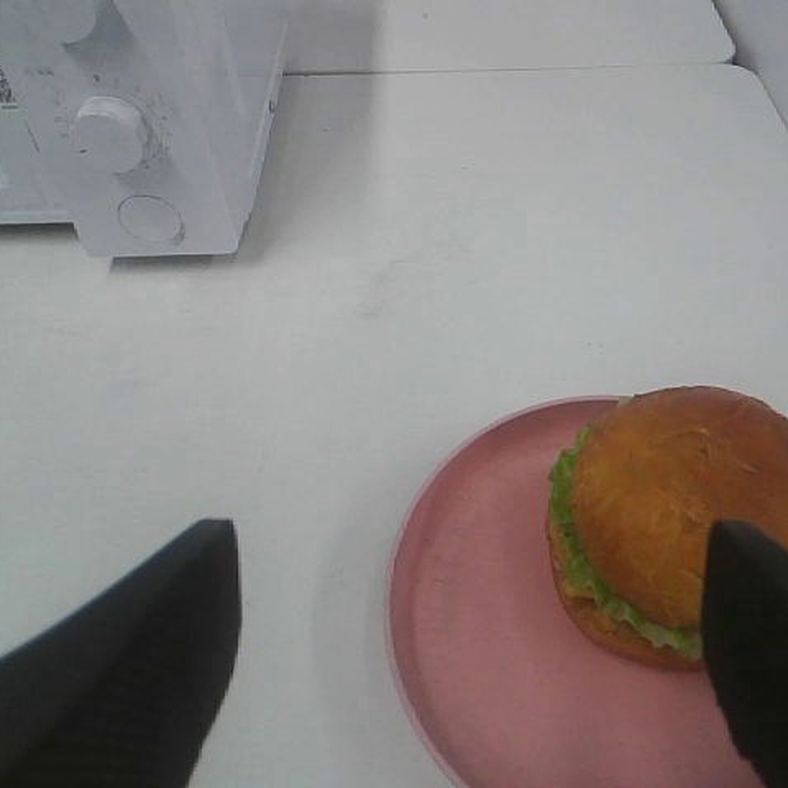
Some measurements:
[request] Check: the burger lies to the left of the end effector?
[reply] No
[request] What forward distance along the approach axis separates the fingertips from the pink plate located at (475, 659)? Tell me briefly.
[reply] Looks like 7.2 inches.
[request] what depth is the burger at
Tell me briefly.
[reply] Approximately 11.5 inches.
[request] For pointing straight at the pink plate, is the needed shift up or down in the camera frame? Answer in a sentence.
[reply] Nudge it down.
